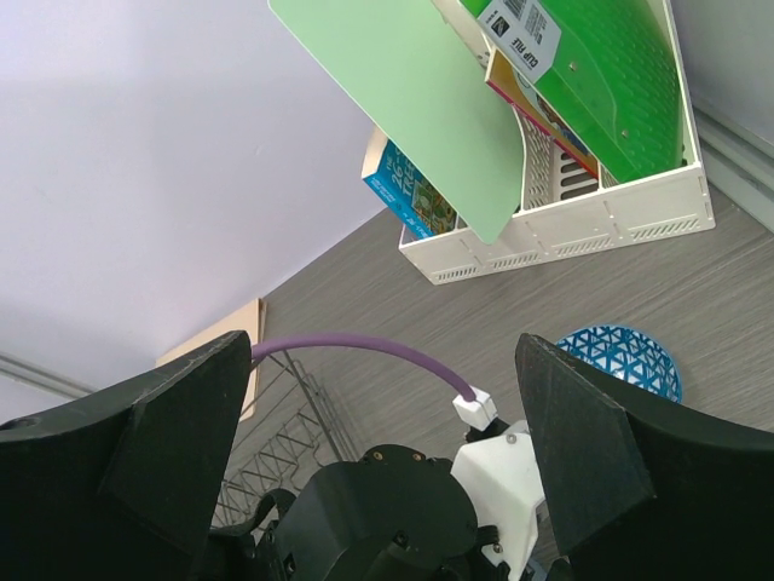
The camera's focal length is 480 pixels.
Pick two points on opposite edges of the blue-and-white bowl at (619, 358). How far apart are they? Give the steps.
Real span ≈ 9.1 cm
Edge pixels: (573, 331), (680, 376)
Span in pixels = √((680 − 573)² + (376 − 331)²) = 116 px
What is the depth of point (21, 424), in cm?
7.8
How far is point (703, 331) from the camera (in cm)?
41.4
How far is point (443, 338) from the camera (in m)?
0.586
